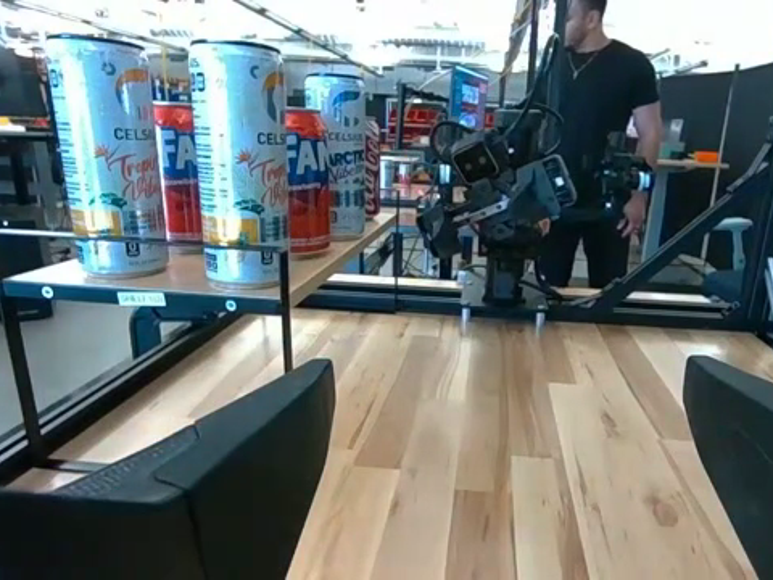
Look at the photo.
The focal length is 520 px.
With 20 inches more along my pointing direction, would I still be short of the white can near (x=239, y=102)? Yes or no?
no

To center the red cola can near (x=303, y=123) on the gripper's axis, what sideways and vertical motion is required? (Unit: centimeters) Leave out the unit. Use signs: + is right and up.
(-14, 4)

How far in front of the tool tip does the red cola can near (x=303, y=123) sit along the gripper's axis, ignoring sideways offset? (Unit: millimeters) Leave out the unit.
344

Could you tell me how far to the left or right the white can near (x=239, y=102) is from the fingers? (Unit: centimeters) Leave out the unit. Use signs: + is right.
-15

